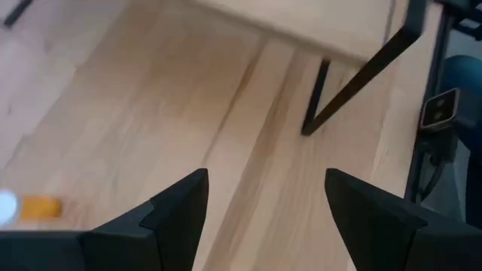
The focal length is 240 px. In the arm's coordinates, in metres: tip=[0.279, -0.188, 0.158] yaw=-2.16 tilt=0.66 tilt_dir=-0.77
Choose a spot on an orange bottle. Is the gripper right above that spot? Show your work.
Orange bottle: pixel (34, 207)
Spot straight below the gripper: (232, 199)
Offset right in the picture ≈ -0.177 m
Offset up in the picture ≈ -0.009 m
Picture right, in the arm's axes = (cos(yaw), sin(yaw)) = (cos(-2.16), sin(-2.16)) = (-0.556, -0.831)
Picture up, in the arm's axes = (-sin(yaw), cos(yaw)) = (0.831, -0.556)
Move = offset right · picture right + offset up · picture up = -0.177 · (-0.556, -0.831) + (-0.009) · (0.831, -0.556) = (0.091, 0.152) m
New position = tip + move = (0.279, -0.188) + (0.091, 0.152) = (0.370, -0.036) m
Distance to move = √(0.091² + 0.152²) = 0.177 m
Lined up (within 0.02 m)? 0.177 ≥ 0.02, so no
